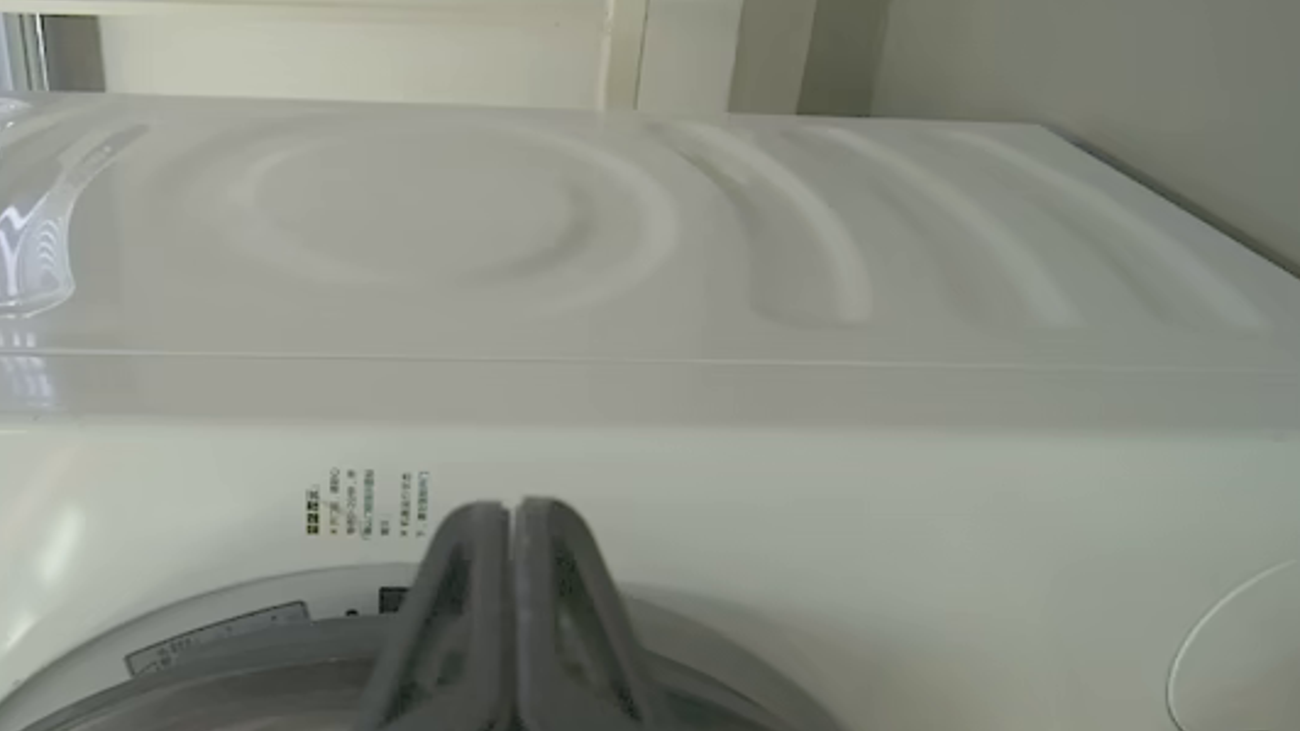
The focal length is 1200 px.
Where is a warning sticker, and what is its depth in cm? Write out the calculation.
Position in the image: (372, 499)
Opposite edges: (304, 503), (431, 503)
Size in pixels = 431 - 304 = 127 px
True size ≈ 4.7 cm
Distance = focal length × true size / size in pixels = 1200 × 4.7 / 127 = 44.4 cm
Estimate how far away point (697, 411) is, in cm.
43.8
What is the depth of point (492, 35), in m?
1.178
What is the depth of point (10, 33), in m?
1.163
